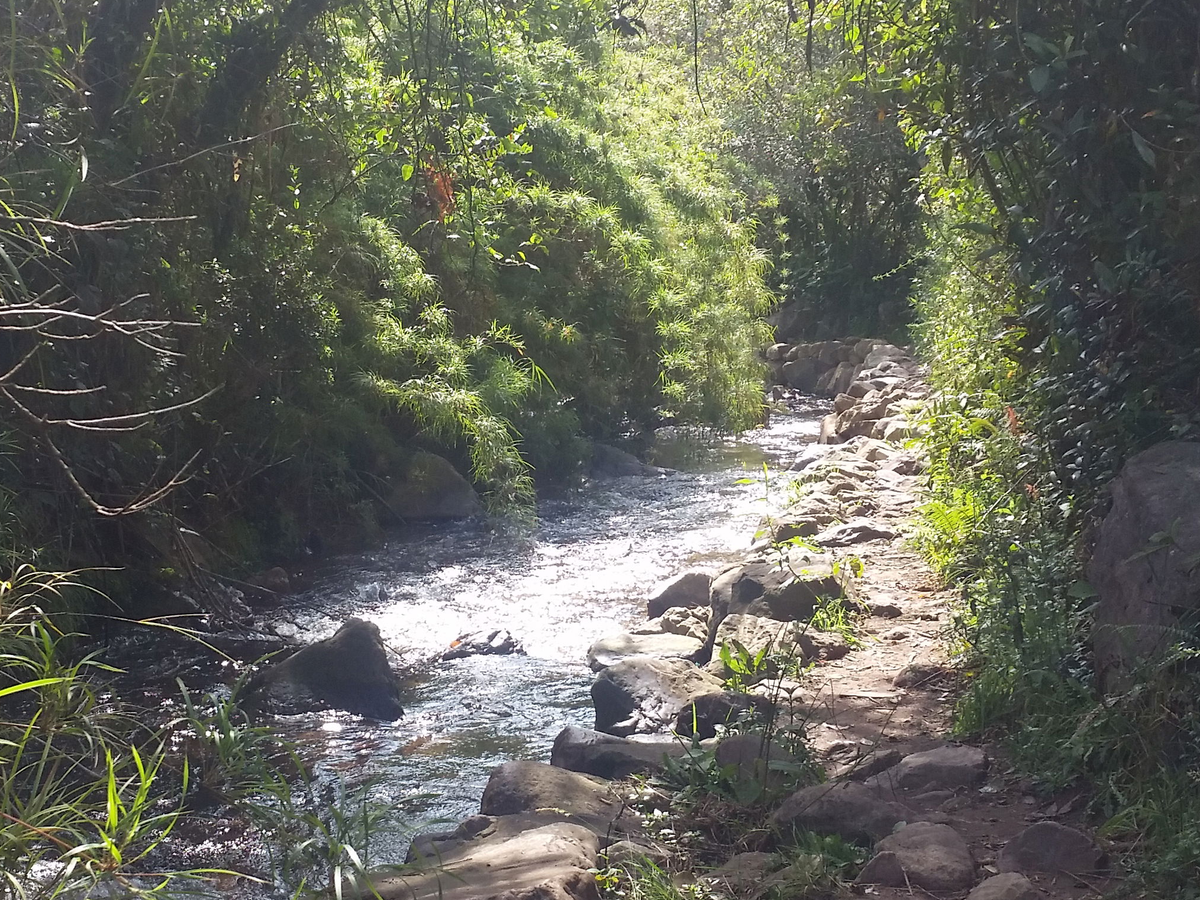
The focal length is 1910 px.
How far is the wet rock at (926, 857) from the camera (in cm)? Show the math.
Edge pixels: (862, 868), (975, 881)
Real size ≈ 32.3 cm
Size in the image = √((975 − 862)² + (881 − 868)²) = 114 px
Distance from the camera = focal length × real size / size in the image = 1910 × 32.3 / 114 = 541.2 cm
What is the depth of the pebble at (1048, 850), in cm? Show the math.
Edge pixels: (1003, 848), (1107, 858)
Real size ≈ 29.6 cm
Size in the image = √((1107 − 1003)² + (858 − 848)²) = 104 px
Distance from the camera = focal length × real size / size in the image = 1910 × 29.6 / 104 = 543.6 cm
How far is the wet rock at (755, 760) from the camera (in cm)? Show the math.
Edge pixels: (726, 718), (779, 792)
Real size ≈ 30.0 cm
Size in the image = √((779 − 726)² + (792 − 718)²) = 91 px
Distance from the camera = focal length × real size / size in the image = 1910 × 30.0 / 91 = 629.7 cm
